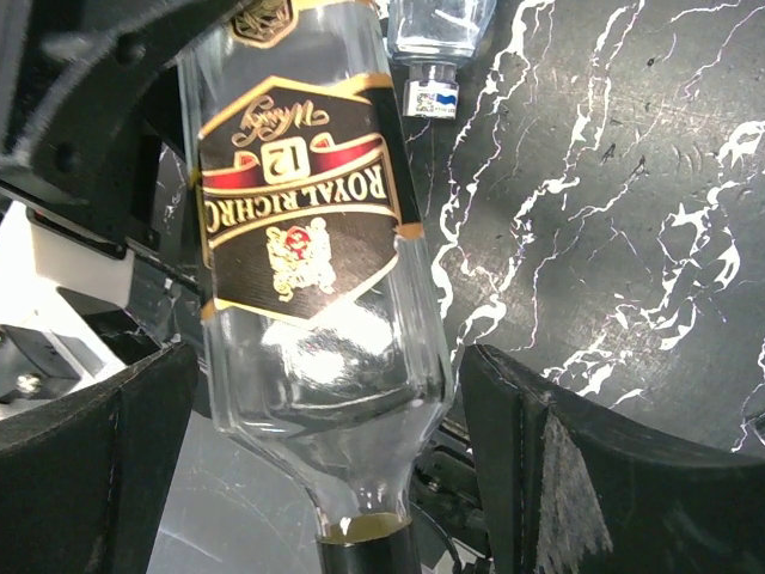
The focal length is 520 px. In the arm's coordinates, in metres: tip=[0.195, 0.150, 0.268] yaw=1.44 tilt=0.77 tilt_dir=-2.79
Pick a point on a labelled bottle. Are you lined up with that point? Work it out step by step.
Labelled bottle: pixel (325, 347)
Where the gripper would land if it went straight down: (329, 353)
Offset right in the picture ≈ 0.006 m
Offset up in the picture ≈ 0.007 m
Picture right, in the arm's axes = (cos(yaw), sin(yaw)) = (cos(1.44), sin(1.44)) = (0.130, 0.991)
Picture up, in the arm's axes = (-sin(yaw), cos(yaw)) = (-0.991, 0.130)
Move = offset right × picture right + offset up × picture up = 0.006 × (0.130, 0.991) + 0.007 × (-0.991, 0.130) = (-0.006, 0.007) m
Goal = tip + move = (0.195, 0.150) + (-0.006, 0.007) = (0.189, 0.157) m
Length of the move = √((-0.006)² + 0.007²) = 0.009 m
Lined up (within 0.02 m)? 0.009 < 0.02, so yes
